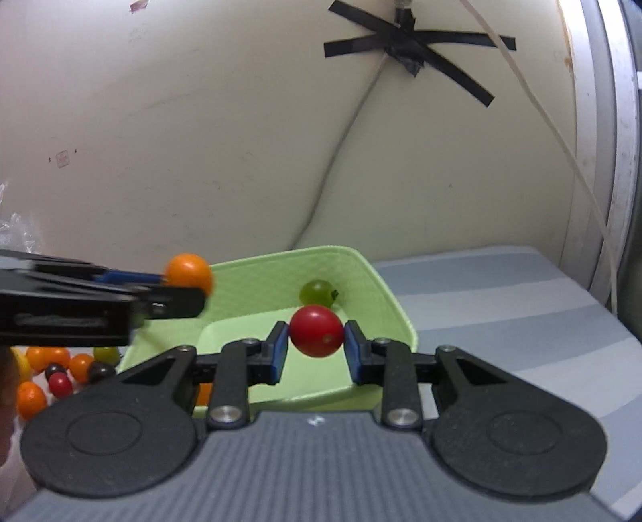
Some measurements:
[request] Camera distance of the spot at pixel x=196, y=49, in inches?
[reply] Approximately 10.4 in.
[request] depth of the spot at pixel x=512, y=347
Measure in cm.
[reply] It's roughly 18.3 cm from the lens.
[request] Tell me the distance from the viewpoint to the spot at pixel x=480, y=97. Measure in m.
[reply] 0.266 m, roughly.
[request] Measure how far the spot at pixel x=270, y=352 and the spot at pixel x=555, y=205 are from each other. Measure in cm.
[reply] Close to 41.8 cm.
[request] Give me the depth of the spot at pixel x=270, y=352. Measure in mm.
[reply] The depth is 103 mm.
